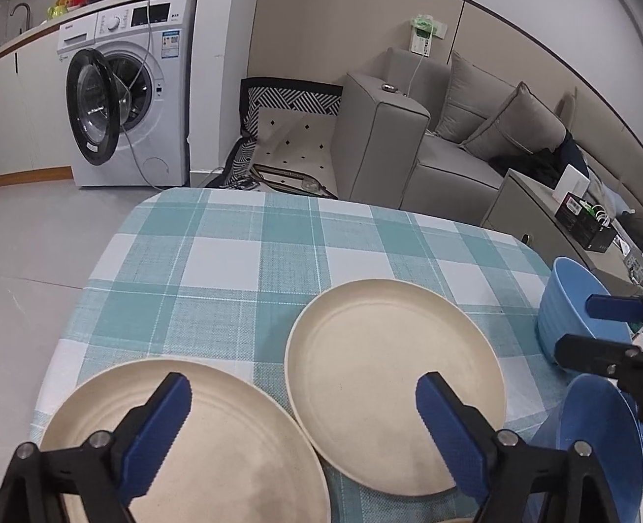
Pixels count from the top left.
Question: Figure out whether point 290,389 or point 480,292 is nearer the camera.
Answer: Point 290,389 is closer to the camera.

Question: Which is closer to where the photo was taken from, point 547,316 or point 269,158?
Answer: It looks like point 547,316 is nearer.

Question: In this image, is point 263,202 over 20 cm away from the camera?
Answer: Yes

